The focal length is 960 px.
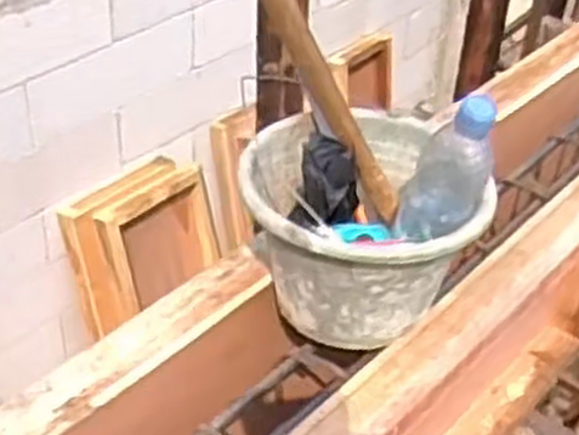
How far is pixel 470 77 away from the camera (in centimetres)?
185.6

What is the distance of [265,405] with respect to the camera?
1135 millimetres

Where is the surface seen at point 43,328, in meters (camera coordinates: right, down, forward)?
(-0.713, 0.323, 2.802)

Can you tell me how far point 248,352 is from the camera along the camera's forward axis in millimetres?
1070

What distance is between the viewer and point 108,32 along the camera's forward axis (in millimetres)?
2652

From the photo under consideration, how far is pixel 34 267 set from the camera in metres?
2.721

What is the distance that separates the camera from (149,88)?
2.853m

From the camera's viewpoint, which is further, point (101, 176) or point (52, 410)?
point (101, 176)

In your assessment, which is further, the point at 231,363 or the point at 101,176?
the point at 101,176

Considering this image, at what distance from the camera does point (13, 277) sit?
8.774 ft

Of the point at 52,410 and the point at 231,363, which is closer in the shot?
the point at 52,410

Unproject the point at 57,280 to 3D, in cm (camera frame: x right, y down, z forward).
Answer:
(-66.5, 18.2, 279.0)

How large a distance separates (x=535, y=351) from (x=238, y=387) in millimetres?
497

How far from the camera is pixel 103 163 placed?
2808mm

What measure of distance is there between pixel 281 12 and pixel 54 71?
5.743ft

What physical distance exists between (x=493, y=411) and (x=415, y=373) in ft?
1.185

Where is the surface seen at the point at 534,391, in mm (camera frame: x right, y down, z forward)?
(342, 242, 1315)

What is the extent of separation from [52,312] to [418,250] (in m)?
2.125

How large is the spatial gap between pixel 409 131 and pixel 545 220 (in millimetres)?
249

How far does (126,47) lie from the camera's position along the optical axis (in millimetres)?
2728

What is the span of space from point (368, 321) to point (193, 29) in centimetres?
206.1

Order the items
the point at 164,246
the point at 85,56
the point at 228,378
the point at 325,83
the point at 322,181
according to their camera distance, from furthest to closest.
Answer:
the point at 164,246
the point at 85,56
the point at 228,378
the point at 325,83
the point at 322,181

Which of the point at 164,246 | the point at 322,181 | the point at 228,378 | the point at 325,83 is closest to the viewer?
the point at 322,181
